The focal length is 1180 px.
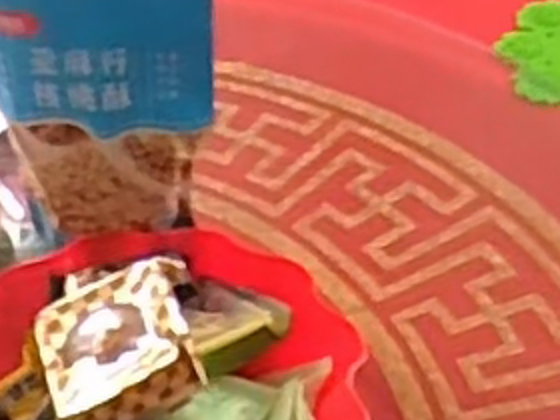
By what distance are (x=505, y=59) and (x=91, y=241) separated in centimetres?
36.1

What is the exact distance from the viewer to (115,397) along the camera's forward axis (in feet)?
1.83

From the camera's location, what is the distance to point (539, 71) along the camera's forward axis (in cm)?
87.5

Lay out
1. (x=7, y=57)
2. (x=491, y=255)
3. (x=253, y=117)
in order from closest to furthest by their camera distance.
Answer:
(x=7, y=57) → (x=491, y=255) → (x=253, y=117)

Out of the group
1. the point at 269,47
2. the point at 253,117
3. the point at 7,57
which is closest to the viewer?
the point at 7,57

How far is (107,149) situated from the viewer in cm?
67.0

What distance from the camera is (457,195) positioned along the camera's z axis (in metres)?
0.78

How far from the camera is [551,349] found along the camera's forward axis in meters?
0.68

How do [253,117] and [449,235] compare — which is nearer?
[449,235]

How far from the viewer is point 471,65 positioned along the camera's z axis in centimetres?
89.8

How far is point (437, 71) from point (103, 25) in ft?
1.11

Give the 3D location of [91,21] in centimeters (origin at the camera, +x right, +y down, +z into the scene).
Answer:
(-10.3, -10.2, 64.5)

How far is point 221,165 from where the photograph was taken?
0.83 meters

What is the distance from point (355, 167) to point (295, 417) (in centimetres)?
25.5

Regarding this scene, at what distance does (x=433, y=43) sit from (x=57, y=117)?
363 mm

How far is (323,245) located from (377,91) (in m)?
0.19

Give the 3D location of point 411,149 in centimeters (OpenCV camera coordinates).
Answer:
(9.1, -4.2, 82.7)

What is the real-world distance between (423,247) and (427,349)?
3.49 inches

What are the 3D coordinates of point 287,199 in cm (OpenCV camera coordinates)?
(0.5, -0.7, 80.1)

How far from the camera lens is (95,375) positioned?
1.868ft

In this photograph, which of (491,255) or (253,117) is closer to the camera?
(491,255)

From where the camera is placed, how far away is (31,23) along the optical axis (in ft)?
2.10

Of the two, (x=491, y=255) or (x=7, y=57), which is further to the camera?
(x=491, y=255)
